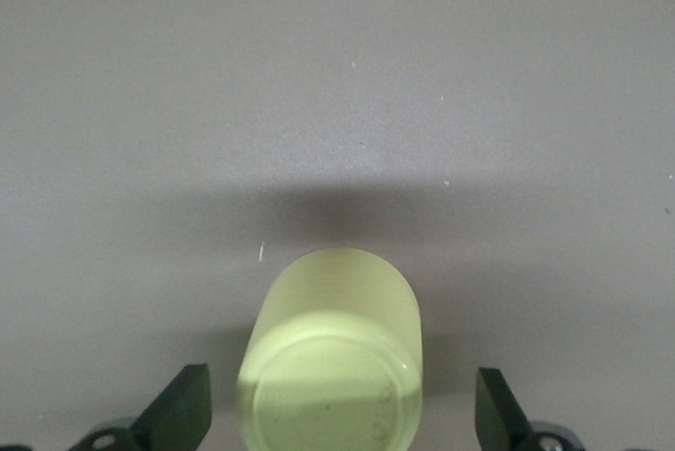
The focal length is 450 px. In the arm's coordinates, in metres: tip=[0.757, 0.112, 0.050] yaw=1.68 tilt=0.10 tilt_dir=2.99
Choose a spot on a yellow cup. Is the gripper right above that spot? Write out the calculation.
Yellow cup: pixel (329, 387)
Where the gripper would land: (347, 378)
Gap right in the picture ≈ -0.004 m
Gap up in the picture ≈ 0.010 m
Picture right, in the arm's axes = (cos(yaw), sin(yaw)) = (cos(1.68), sin(1.68)) = (-0.109, 0.994)
Picture up, in the arm's axes = (-sin(yaw), cos(yaw)) = (-0.994, -0.109)
Move = gap right × picture right + gap up × picture up = -0.004 × (-0.109, 0.994) + 0.010 × (-0.994, -0.109) = (-0.010, -0.005) m
Target = tip + move = (0.757, 0.112) + (-0.010, -0.005) = (0.747, 0.107) m
Length of the move = √((-0.010)² + (-0.005)²) = 0.011 m
Lined up (within 0.02 m)? 0.011 < 0.02, so yes
